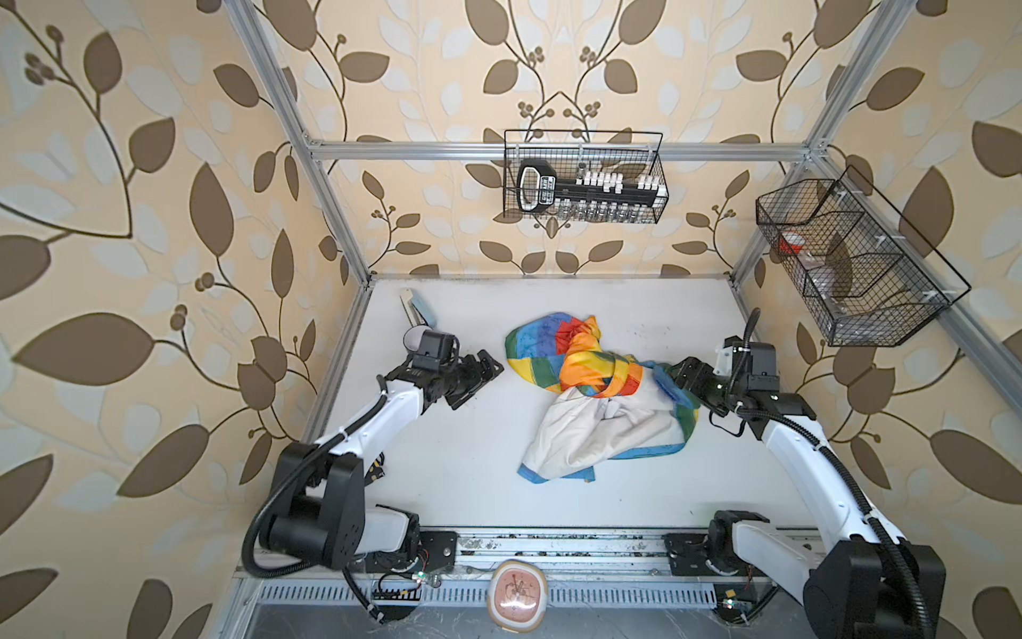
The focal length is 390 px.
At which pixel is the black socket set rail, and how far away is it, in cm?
(589, 196), 85.0 cm
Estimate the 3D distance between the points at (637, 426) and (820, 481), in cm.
44.3
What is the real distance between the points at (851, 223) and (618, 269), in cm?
58.2
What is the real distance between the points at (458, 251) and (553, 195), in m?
0.430
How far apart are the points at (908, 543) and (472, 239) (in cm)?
104.8
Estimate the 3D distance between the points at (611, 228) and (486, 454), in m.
0.836
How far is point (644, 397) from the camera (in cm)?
91.2
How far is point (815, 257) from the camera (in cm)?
84.9
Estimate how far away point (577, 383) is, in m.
0.892
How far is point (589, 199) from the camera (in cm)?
86.0
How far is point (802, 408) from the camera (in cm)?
57.0
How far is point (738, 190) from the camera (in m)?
1.035
